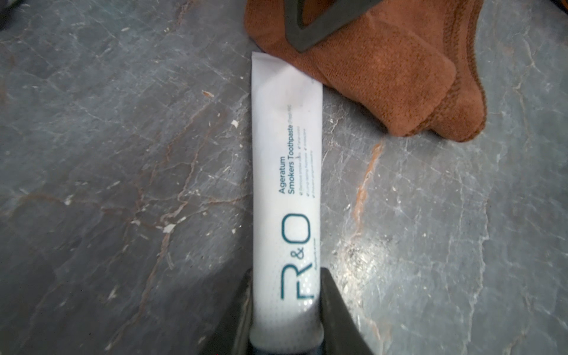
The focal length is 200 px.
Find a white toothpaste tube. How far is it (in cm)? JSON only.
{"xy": [287, 330], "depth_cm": 7.0}
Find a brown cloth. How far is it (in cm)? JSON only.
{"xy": [397, 61], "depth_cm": 10.8}
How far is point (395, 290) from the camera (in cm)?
10.8
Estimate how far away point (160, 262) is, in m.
0.093
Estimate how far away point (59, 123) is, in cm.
10.3
